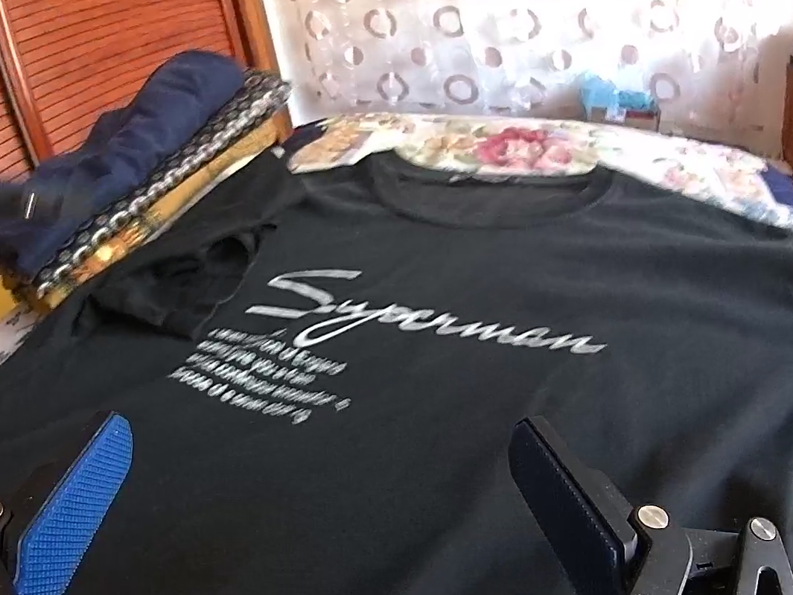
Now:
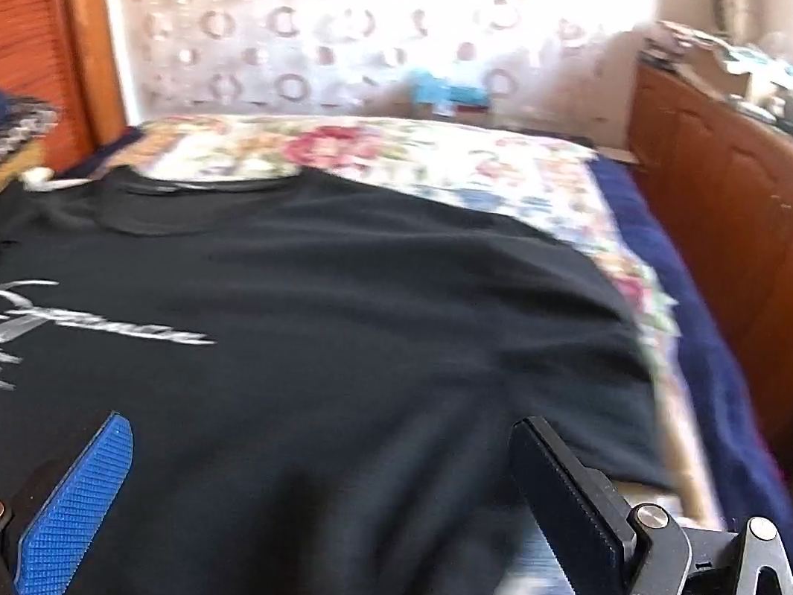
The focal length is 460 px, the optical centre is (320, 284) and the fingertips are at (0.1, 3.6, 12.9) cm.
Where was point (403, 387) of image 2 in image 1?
[777, 391]
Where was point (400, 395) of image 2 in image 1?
[777, 398]
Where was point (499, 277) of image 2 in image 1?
out of view
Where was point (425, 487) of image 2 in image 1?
out of view
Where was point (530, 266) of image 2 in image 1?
out of view
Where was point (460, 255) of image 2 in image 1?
[782, 265]
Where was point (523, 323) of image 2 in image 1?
out of view
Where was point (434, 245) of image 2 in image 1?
[759, 254]
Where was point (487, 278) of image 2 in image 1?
out of view
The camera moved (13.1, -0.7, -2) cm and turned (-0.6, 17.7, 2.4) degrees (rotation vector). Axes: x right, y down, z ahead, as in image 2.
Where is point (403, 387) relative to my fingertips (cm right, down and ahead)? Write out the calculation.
Same point in image 1: (777, 391)
Lens distortion: too large to triangulate
Depth by eye: about 20.2 cm
Right of the camera: about 3.8 cm
Down from the camera: about 4.7 cm
From the fingertips = (right, down, depth) - fingertips = (3.8, 4.7, 20.2) - (0.1, 3.6, 12.9) = (3.7, 1.1, 7.3) cm
Between the fingers? no
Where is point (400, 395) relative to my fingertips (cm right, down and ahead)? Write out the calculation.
Same point in image 1: (777, 398)
Lens distortion: too large to triangulate
Depth by eye: about 19.9 cm
Right of the camera: about 3.6 cm
Down from the camera: about 4.9 cm
From the fingertips = (right, down, depth) - fingertips = (3.6, 4.9, 19.9) - (0.1, 3.6, 12.9) = (3.5, 1.3, 7.0) cm
Between the fingers? no
